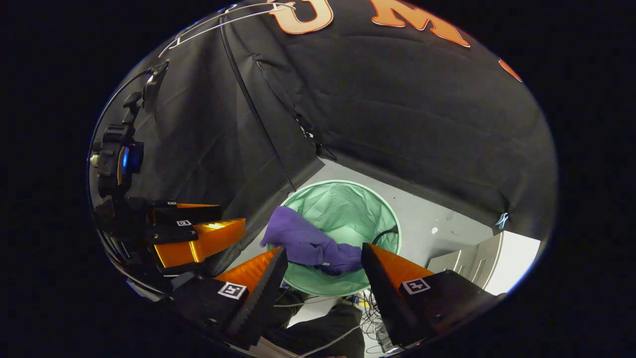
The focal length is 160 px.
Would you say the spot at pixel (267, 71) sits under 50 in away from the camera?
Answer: yes
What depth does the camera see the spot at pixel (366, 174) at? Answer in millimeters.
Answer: 1149
